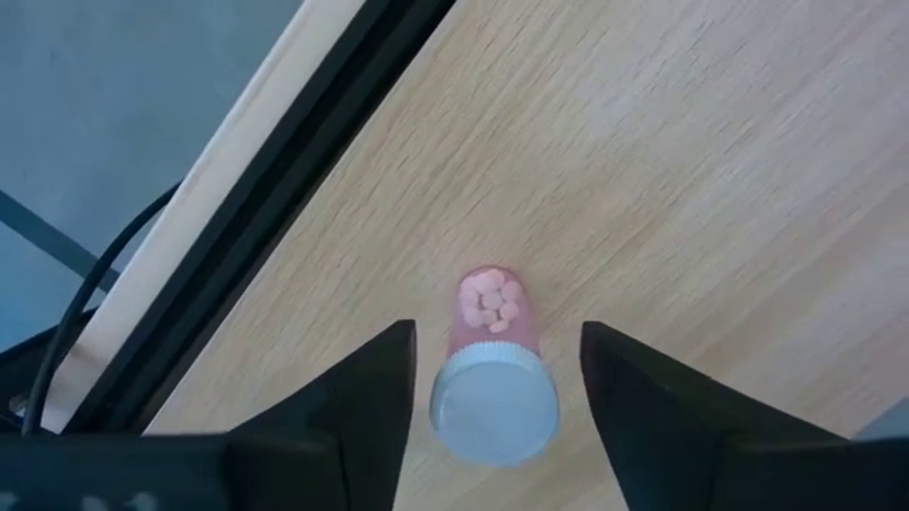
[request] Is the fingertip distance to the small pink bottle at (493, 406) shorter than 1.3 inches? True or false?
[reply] True
